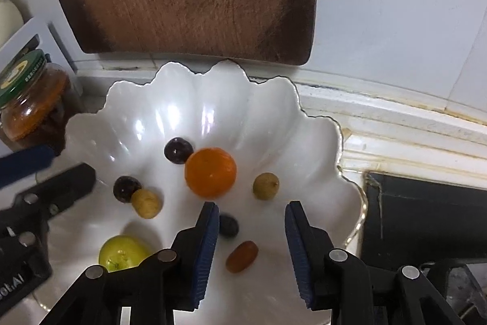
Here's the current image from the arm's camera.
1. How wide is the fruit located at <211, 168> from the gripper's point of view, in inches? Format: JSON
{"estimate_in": 1.8}
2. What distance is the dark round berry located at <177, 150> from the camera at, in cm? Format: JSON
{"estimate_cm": 22.9}
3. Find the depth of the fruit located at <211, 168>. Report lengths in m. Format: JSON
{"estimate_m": 0.202}
